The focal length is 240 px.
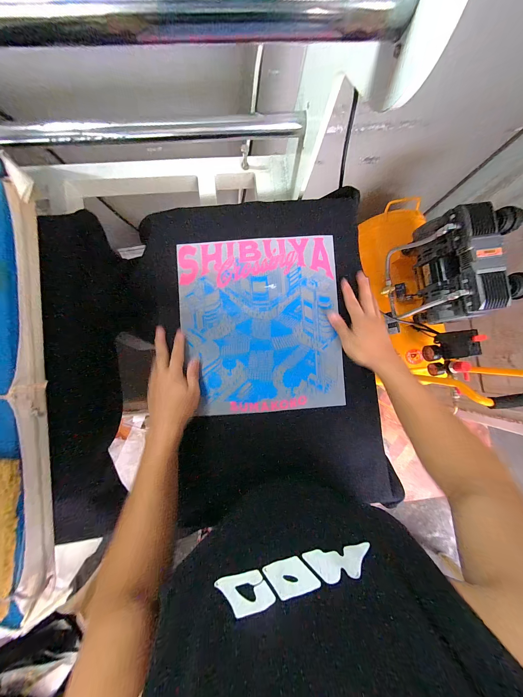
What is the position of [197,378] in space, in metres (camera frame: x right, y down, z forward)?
(-0.113, 0.052, 0.421)

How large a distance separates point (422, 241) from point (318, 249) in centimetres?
45.3

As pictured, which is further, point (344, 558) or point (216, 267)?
point (216, 267)

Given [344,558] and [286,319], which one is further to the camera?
[286,319]

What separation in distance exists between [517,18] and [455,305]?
714 millimetres

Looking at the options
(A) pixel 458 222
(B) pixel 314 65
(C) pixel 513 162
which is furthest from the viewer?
(C) pixel 513 162

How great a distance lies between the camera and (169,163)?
59.7cm

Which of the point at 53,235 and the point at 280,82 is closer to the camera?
the point at 53,235

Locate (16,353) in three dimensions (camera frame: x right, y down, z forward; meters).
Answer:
(-0.320, 0.006, 0.310)

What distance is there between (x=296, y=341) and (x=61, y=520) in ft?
1.63

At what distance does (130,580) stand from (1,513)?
0.562ft

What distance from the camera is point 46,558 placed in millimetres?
322

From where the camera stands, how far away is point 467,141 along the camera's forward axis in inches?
31.27

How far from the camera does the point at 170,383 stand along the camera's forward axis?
389 mm

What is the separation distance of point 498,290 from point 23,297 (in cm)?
94.5

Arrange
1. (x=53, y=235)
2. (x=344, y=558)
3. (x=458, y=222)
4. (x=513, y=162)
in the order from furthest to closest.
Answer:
(x=513, y=162) → (x=458, y=222) → (x=53, y=235) → (x=344, y=558)

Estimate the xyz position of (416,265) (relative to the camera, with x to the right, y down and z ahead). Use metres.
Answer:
(0.481, -0.256, 0.736)

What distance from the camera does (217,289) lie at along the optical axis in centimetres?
44.2

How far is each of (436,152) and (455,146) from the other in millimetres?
54

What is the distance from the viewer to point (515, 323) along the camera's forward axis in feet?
2.66

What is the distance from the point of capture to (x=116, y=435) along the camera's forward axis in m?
0.50

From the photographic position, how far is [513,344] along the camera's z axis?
2.728ft

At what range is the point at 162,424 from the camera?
369mm
